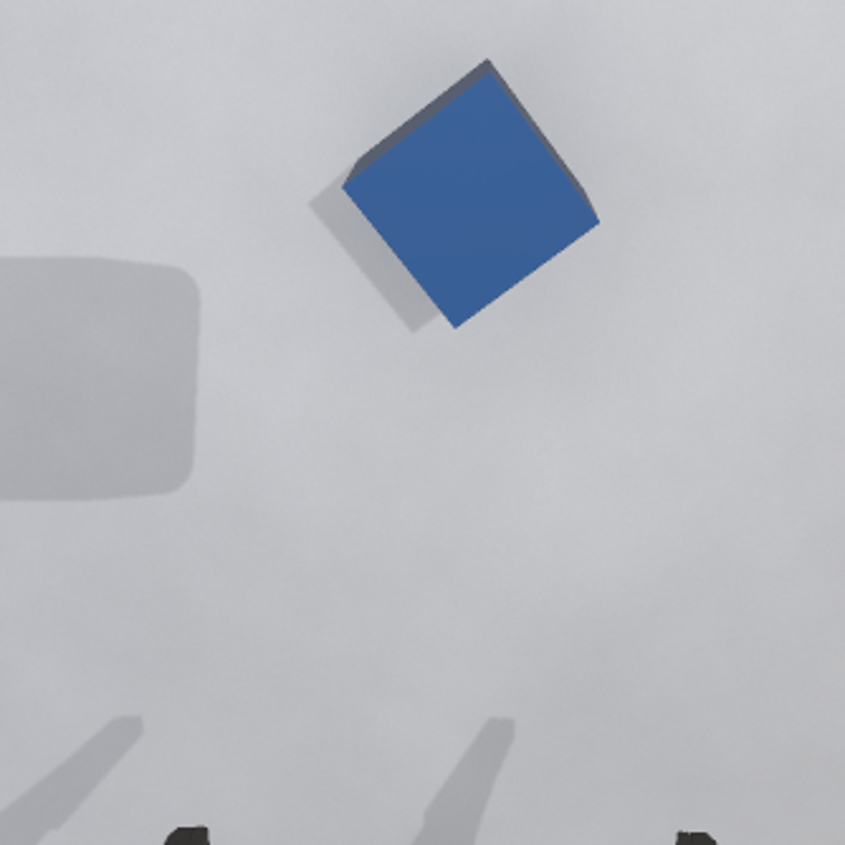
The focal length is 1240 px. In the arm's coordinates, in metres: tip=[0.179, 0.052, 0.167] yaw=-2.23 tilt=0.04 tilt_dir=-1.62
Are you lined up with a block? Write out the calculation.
Block: pixel (471, 196)
Going straight down, the gripper lands at: (452, 542)
Gap right in the image ≈ 0.004 m
Gap up in the image ≈ 0.079 m
Image right, in the arm's axes = (cos(yaw), sin(yaw)) = (cos(-2.23), sin(-2.23)) = (-0.612, -0.790)
Image up, in the arm's axes = (-sin(yaw), cos(yaw)) = (0.790, -0.612)
Move = gap right * image right + gap up * image up = 0.004 * (-0.612, -0.790) + 0.079 * (0.790, -0.612) = (0.060, -0.052) m
New position = tip + move = (0.179, 0.052) + (0.060, -0.052) = (0.239, 0.000) m
Distance to move = sqrt(0.060^2 + (-0.052)^2) = 0.079 m
Lined up (within 0.02 m)? 0.079 >= 0.02, so no
